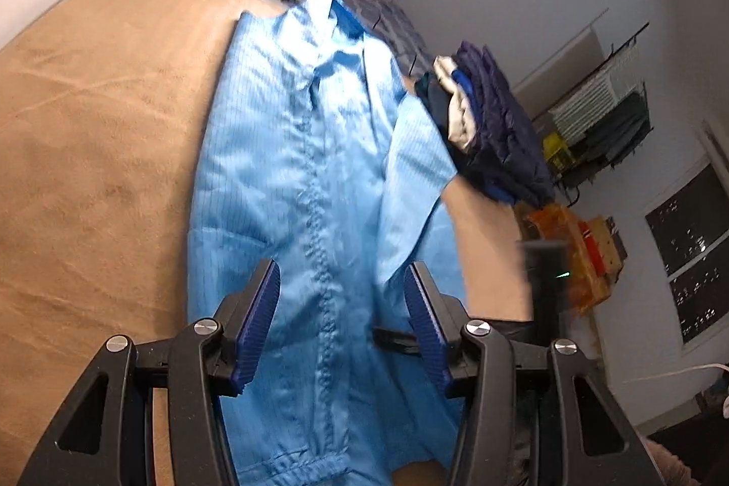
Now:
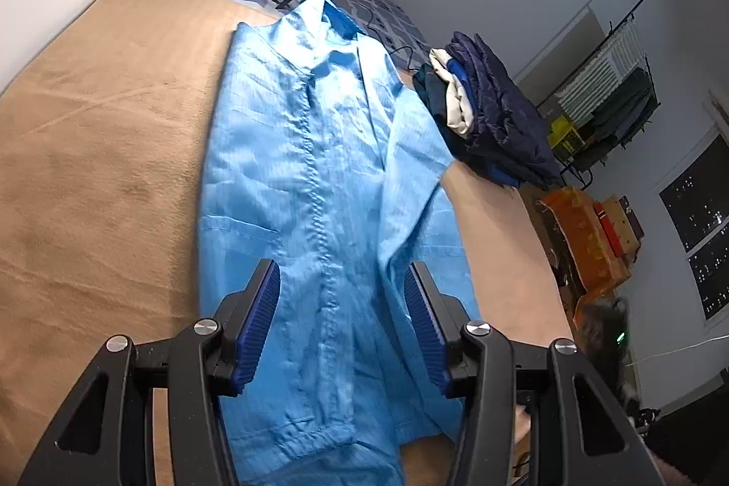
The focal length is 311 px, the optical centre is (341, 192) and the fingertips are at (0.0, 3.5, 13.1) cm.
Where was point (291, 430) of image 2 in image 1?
[285, 461]
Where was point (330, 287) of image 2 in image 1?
[327, 310]
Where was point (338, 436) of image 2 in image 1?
[333, 467]
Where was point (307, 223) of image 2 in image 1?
[305, 238]
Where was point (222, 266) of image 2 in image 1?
[214, 286]
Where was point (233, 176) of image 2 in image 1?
[229, 182]
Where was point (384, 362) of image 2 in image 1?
[379, 390]
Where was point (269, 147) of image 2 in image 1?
[268, 151]
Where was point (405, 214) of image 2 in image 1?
[405, 231]
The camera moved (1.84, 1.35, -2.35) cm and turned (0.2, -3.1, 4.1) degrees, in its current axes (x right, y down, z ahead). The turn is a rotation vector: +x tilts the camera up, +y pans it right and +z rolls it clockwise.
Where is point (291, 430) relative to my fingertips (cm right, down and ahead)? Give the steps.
In image 1: (285, 461)
Lens distortion: too large to triangulate
Depth ≈ 16.7 cm
Right of the camera ≈ -3.4 cm
Down from the camera ≈ 16.6 cm
From the fingertips = (right, down, depth) − fingertips = (-3.4, 16.6, 16.7) − (0.0, 3.5, 13.1) = (-3.4, 13.1, 3.6) cm
Would closing now pinch that exact spot? no
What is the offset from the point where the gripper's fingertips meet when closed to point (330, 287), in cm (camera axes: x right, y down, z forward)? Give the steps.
In image 1: (327, 310)
Lens distortion: too large to triangulate
Depth ≈ 25.9 cm
Right of the camera ≈ -1.0 cm
Down from the camera ≈ 8.2 cm
From the fingertips = (right, down, depth) − fingertips = (-1.0, 8.2, 25.9) − (0.0, 3.5, 13.1) = (-1.0, 4.7, 12.8) cm
Would closing now pinch that exact spot? no
